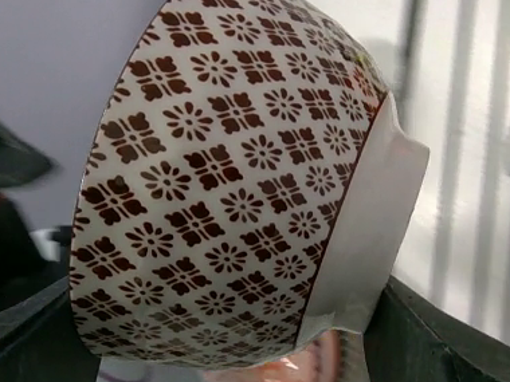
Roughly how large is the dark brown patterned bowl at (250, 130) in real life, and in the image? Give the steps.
Actual size ≈ 9.0 cm
Edges: (189, 365), (310, 5)
Size in the image = sqrt((310 - 189)^2 + (365 - 5)^2) = 380 px
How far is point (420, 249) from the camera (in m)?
0.388
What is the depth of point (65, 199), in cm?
89.2
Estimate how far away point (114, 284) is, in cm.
10.4
